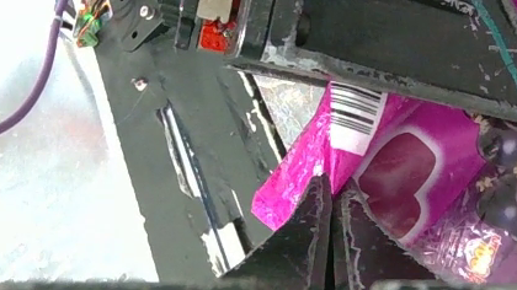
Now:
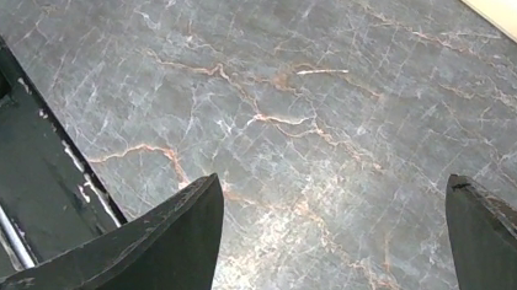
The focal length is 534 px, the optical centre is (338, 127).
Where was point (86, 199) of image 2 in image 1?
[252, 128]
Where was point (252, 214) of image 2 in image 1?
hidden
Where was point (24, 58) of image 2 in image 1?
out of view
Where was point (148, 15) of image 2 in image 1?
out of view
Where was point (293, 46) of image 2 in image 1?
out of view
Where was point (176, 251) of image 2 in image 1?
on the gripper
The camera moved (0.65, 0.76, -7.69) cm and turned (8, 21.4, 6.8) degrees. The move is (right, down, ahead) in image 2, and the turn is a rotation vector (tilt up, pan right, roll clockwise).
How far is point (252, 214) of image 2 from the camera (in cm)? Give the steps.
Same point in image 1: hidden, so can't triangulate
Depth: about 32.7 cm
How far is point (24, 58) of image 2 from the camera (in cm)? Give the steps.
Same point in image 1: out of view, so can't triangulate
Depth: about 40.1 cm
